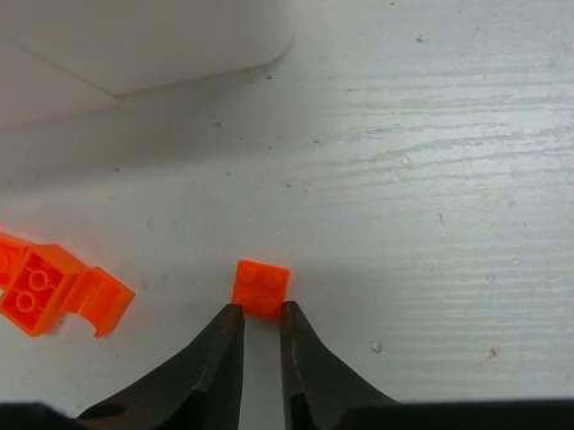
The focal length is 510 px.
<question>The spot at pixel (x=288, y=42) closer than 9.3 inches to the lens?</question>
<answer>yes</answer>
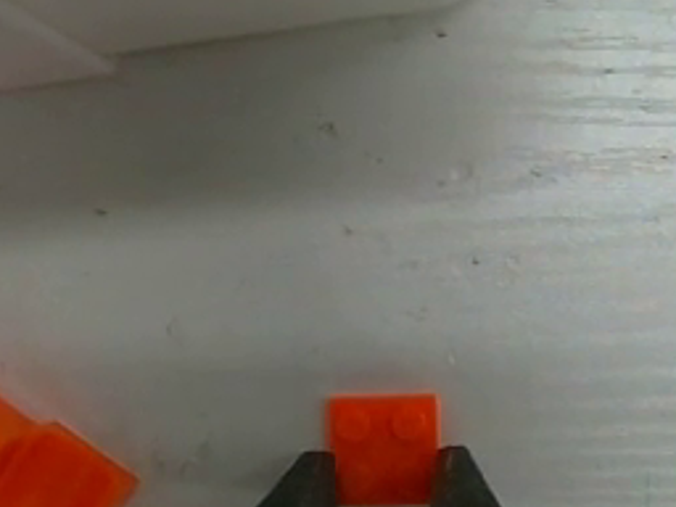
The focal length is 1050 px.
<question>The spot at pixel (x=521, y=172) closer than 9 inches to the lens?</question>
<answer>yes</answer>
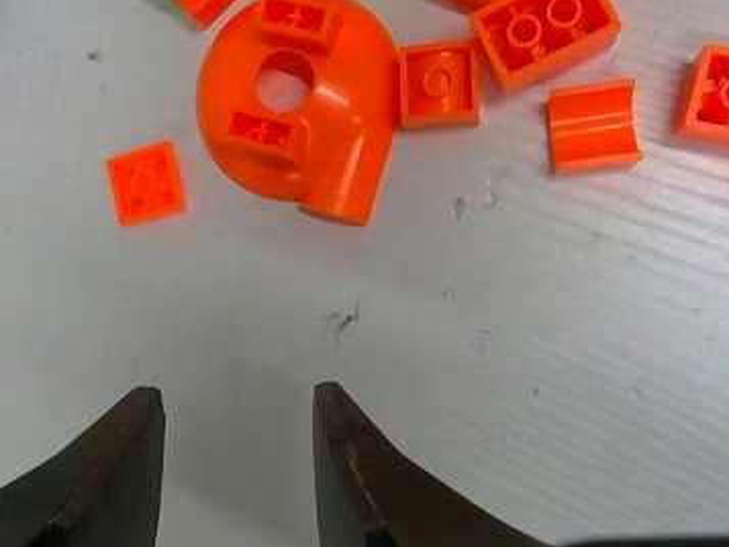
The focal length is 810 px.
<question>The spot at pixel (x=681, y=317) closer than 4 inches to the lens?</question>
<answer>no</answer>
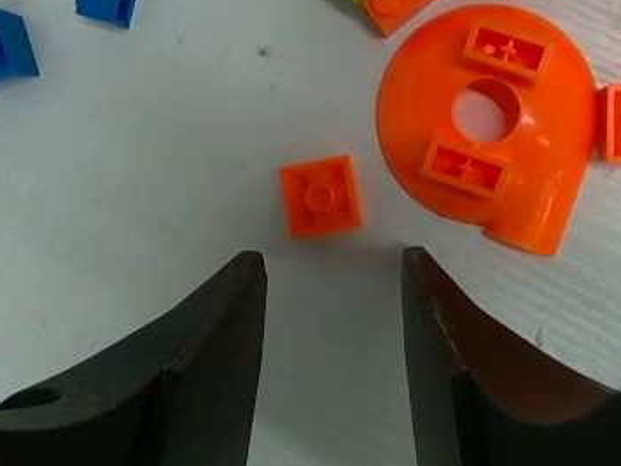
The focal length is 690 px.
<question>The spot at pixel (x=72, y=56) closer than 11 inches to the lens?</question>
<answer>yes</answer>
